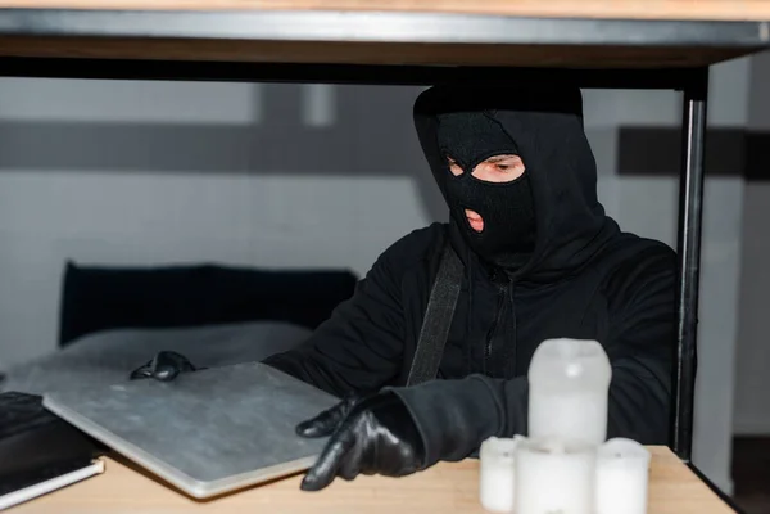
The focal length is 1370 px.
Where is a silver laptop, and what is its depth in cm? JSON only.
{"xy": [203, 424], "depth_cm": 140.7}
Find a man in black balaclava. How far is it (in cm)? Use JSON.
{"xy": [498, 302], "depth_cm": 198.0}
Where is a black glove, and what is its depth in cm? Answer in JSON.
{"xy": [363, 440], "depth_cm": 137.4}
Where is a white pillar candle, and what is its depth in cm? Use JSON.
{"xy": [569, 391], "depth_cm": 132.3}
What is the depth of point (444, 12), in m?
1.226
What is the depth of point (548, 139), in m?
1.793
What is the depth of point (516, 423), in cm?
146.5
